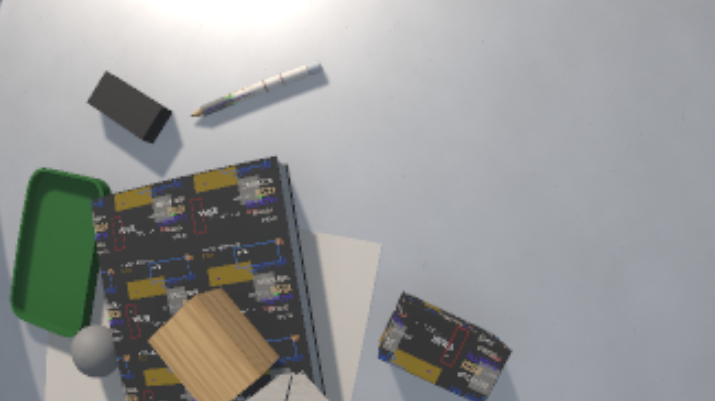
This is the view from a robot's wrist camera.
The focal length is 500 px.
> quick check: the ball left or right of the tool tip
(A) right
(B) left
(B)
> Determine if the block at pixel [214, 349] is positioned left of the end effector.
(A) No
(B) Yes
(B)
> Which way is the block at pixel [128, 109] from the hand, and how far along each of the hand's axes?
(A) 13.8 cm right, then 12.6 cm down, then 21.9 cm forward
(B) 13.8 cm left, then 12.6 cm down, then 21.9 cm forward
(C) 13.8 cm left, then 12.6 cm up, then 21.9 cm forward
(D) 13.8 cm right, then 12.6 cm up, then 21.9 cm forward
(C)
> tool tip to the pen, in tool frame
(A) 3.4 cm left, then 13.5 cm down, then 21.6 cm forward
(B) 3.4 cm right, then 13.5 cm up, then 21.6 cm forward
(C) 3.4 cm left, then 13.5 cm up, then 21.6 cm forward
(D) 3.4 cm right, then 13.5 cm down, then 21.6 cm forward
(C)
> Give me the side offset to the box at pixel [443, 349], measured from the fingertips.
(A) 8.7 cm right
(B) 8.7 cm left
(A)
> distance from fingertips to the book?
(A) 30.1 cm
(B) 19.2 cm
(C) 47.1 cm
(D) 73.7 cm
(B)
